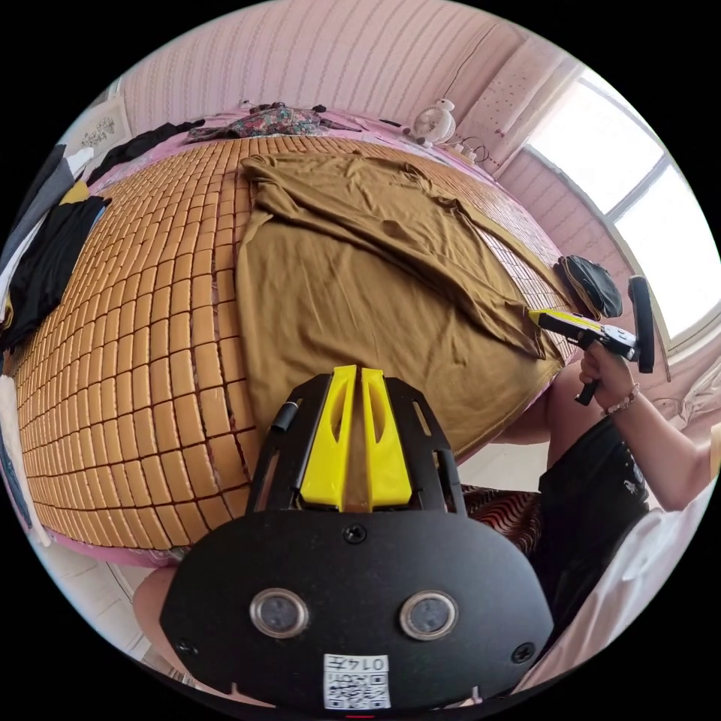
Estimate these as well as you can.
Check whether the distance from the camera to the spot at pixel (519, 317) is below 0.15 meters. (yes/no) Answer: No.
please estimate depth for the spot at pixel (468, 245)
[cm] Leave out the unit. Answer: 30.1
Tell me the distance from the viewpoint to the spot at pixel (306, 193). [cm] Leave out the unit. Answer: 23.6
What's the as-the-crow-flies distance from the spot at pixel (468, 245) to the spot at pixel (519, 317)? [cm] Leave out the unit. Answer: 14.9
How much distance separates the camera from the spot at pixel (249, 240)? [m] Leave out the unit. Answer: 0.180
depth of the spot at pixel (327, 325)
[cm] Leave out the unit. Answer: 17.5
